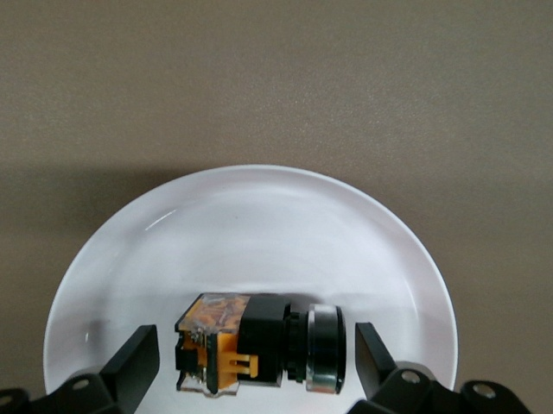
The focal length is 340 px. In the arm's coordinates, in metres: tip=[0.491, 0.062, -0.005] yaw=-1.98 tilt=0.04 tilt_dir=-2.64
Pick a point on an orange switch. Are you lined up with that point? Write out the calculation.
Orange switch: pixel (251, 340)
Where the gripper would land: (256, 329)
Offset right in the picture ≈ -0.001 m
Offset up in the picture ≈ 0.014 m, ignoring height (the point only appears below the landing spot because of the viewpoint)
Picture right, in the arm's axes = (cos(yaw), sin(yaw)) = (cos(-1.98), sin(-1.98)) = (-0.398, -0.917)
Picture up, in the arm's axes = (-sin(yaw), cos(yaw)) = (0.917, -0.398)
Move = offset right · picture right + offset up · picture up = -0.001 · (-0.398, -0.917) + 0.014 · (0.917, -0.398) = (0.013, -0.005) m
New position = tip + move = (0.491, 0.062) + (0.013, -0.005) = (0.504, 0.057) m
Length of the move = √(0.013² + (-0.005)²) = 0.014 m
Lined up (within 0.02 m)? 0.014 < 0.02, so yes
